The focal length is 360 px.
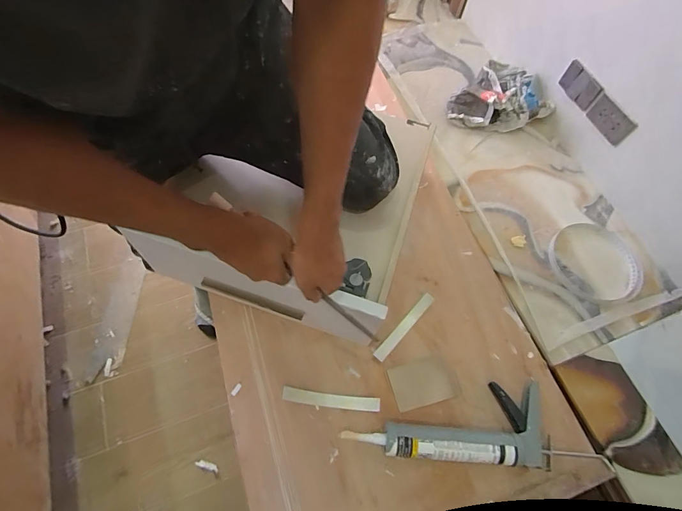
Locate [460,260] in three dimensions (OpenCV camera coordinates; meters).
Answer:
(0.264, 0.012, 0.796)

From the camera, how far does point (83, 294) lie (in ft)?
4.069

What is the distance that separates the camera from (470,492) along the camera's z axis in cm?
59.3

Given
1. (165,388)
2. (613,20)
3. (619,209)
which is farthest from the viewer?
(165,388)

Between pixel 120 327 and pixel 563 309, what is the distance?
1.308m

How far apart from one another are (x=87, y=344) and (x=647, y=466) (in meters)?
1.489

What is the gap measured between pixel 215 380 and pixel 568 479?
95.4 cm

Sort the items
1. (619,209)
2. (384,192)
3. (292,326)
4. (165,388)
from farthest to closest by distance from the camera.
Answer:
(165,388), (619,209), (292,326), (384,192)

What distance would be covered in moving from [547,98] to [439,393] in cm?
93.4

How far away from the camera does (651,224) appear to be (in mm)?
930

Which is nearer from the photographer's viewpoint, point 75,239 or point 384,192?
point 384,192

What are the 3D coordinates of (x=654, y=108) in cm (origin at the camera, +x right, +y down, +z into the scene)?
(73.5, -34.6, 84.3)

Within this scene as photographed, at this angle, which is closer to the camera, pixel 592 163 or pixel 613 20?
pixel 613 20

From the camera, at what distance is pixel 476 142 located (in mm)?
1056

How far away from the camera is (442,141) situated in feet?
3.479

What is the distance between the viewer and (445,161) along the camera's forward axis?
1035mm

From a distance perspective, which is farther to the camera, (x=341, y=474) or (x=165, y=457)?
(x=165, y=457)

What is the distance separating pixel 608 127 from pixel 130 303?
60.13 inches

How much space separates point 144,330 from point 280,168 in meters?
0.905

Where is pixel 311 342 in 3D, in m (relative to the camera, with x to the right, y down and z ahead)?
(-0.058, 0.171, 0.703)

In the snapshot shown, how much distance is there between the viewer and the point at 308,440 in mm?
625

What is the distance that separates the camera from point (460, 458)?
58.4cm

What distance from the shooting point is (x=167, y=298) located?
1.257m
